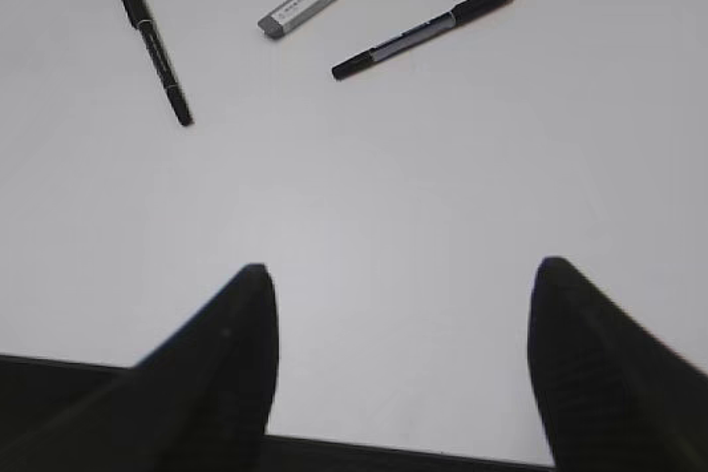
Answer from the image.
Operator: left or right for the eraser
Robot: left
Operator: Should the end effector go left or right so it's aligned with the pen?
Robot: right
Operator: How far in front of the end effector tip, along its axis, is the pen in cm? No need to be exact. Digits only.
Robot: 33
